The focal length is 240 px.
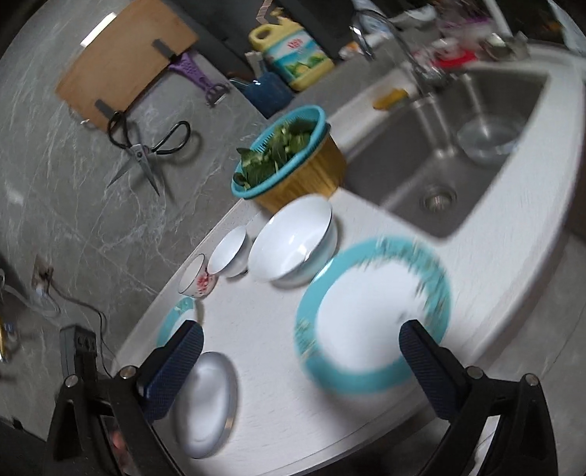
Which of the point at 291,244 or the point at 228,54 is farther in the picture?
the point at 228,54

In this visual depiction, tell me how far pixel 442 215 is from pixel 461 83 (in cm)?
47.6

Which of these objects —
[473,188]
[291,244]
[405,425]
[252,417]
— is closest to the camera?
[405,425]

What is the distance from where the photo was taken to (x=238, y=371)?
0.31m

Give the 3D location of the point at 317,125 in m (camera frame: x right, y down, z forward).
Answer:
(0.042, -0.195, 0.379)

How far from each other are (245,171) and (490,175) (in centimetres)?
61.8

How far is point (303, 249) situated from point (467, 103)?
2.449 ft

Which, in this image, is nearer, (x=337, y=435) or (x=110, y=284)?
(x=337, y=435)

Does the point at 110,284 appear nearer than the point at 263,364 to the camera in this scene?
No

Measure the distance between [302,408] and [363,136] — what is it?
0.59 metres

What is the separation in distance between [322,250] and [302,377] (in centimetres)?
15.7

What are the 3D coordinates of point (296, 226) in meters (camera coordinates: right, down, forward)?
(0.006, -0.019, 0.409)

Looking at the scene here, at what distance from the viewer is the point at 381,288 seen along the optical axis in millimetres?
252

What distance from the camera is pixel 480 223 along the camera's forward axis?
0.21 m

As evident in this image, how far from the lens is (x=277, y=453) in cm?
18.3

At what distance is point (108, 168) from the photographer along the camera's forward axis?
46.4 cm

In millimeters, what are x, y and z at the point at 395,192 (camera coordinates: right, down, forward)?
(293, -133, 632)

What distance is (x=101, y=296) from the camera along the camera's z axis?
0.58 metres

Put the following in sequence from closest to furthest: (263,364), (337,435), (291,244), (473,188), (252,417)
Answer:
1. (337,435)
2. (252,417)
3. (263,364)
4. (291,244)
5. (473,188)

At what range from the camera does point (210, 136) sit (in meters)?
0.53

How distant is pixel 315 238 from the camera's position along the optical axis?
399 millimetres

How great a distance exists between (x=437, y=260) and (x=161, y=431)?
58.1 cm

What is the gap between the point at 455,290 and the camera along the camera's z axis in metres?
0.19
